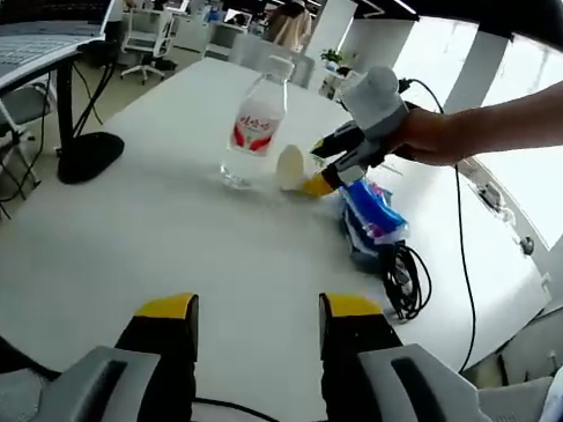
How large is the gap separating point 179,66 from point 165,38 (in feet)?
2.578

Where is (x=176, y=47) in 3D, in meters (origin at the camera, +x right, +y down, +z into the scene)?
(-2.118, -3.335, 3.853)

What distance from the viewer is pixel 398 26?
3.657 metres

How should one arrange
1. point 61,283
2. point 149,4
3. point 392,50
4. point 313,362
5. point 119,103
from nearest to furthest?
point 61,283 → point 313,362 → point 119,103 → point 149,4 → point 392,50

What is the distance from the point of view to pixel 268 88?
24.4 centimetres

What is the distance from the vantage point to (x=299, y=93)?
0.953 m

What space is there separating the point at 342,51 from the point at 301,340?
6.778m

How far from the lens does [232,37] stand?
2.246m

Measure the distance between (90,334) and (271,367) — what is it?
14.6cm

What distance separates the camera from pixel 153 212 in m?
0.236

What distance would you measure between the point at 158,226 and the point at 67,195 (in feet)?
0.382

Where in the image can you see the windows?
(532, 68)

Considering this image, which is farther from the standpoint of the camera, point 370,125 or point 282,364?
point 370,125

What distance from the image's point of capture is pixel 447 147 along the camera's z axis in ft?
0.750

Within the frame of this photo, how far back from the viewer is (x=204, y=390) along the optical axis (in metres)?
0.138

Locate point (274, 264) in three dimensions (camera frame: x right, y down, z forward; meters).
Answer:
(-0.007, 0.057, 0.258)

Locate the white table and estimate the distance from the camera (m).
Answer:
(171, 249), 0.216 m

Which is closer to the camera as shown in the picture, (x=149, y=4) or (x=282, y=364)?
(x=282, y=364)

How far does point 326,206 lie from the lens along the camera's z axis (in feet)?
1.247
